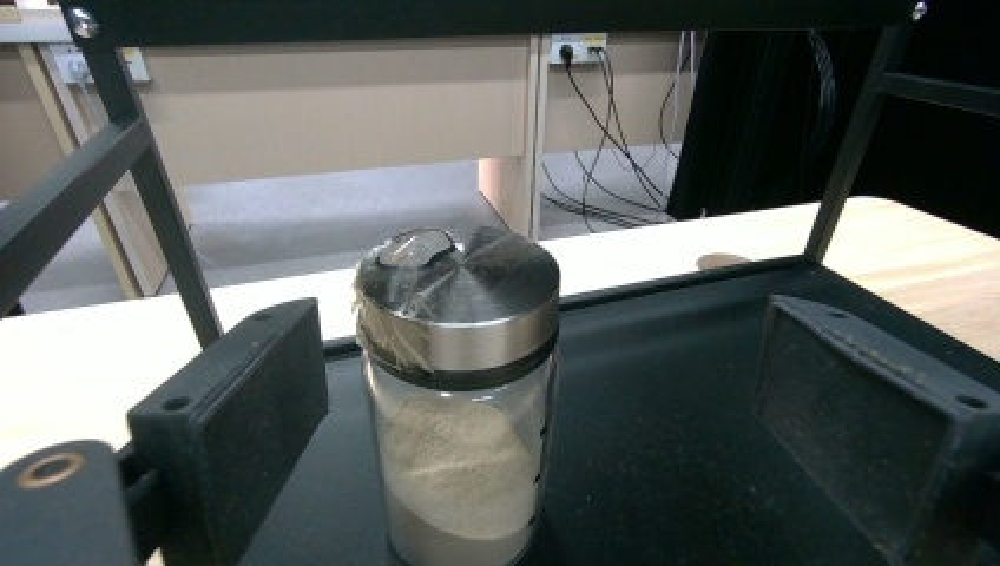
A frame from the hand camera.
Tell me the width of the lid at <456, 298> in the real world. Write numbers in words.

Five centimetres

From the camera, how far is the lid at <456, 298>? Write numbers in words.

Thirteen centimetres

